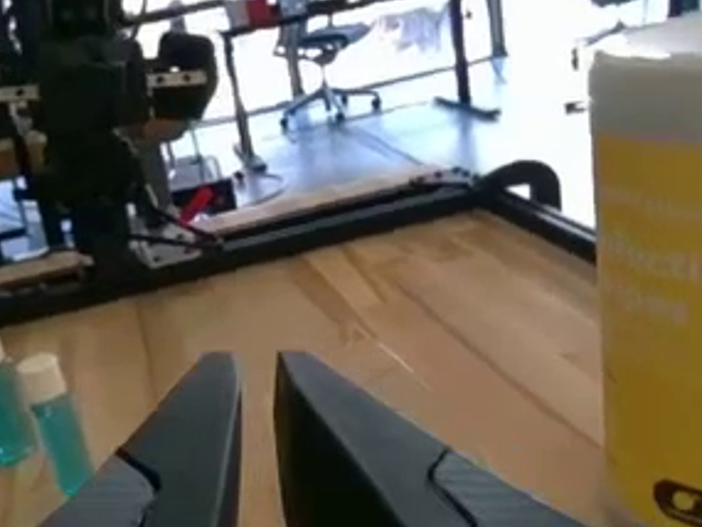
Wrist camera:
Query: In this picture, how far from the camera is point (698, 28)?
Result: Looks like 12.5 inches.
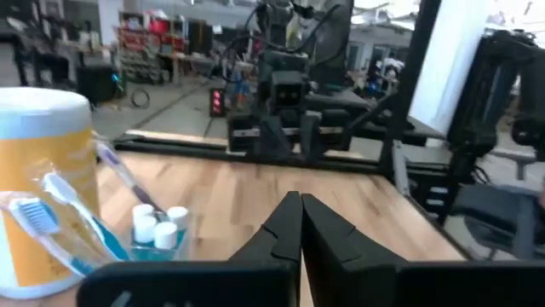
Query: In this picture, how far from the camera is point (117, 132)?
Result: Looks like 127.6 inches.
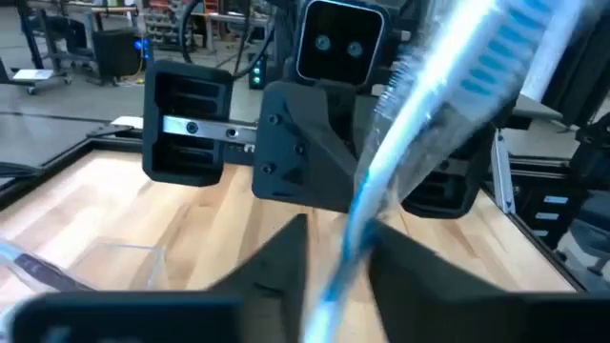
Query: In this picture, how far from the camera is point (73, 35)?
Result: Looks like 139.2 inches.
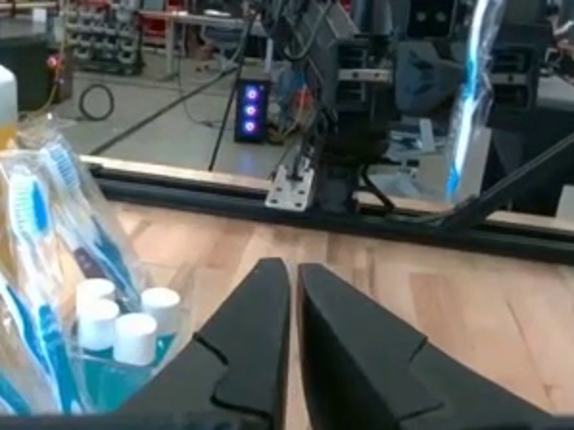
Query: In this picture, how far from the camera is point (285, 288)?
Result: Looks like 3.8 inches.
